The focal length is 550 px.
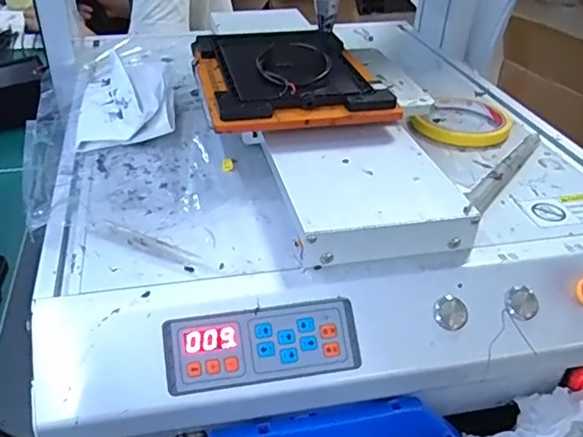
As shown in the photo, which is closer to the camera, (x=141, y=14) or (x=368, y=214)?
(x=368, y=214)

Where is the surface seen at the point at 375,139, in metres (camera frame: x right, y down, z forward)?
(0.068, -0.064, 0.457)

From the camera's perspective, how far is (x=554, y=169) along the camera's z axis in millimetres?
488

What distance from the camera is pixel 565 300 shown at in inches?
14.95

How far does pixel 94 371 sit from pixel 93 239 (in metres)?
0.099

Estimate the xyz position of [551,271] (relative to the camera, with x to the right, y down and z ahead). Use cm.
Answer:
(17.5, 3.6, 38.7)

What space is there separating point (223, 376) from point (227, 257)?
8.0 cm

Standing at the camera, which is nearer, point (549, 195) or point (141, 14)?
point (549, 195)

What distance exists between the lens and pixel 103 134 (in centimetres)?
48.0

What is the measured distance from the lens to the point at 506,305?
0.370 metres

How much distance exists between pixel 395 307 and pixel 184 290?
0.440 feet

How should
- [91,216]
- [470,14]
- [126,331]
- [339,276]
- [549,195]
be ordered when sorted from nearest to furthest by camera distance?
[126,331]
[339,276]
[91,216]
[549,195]
[470,14]

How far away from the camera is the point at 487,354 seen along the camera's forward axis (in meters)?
0.361

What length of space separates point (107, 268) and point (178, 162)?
0.471ft

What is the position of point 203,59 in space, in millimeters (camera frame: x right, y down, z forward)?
(-86, -154, 532)

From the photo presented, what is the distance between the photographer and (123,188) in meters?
0.431

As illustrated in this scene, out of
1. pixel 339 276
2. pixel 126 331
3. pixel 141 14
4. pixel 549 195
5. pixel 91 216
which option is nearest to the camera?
pixel 126 331

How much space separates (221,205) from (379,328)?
0.486ft

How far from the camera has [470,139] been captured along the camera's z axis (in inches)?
19.96

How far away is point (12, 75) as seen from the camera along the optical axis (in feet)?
3.003

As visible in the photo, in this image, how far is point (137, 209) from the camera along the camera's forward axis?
1.337 ft

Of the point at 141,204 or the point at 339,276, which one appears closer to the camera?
the point at 339,276

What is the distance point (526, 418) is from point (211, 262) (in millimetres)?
244
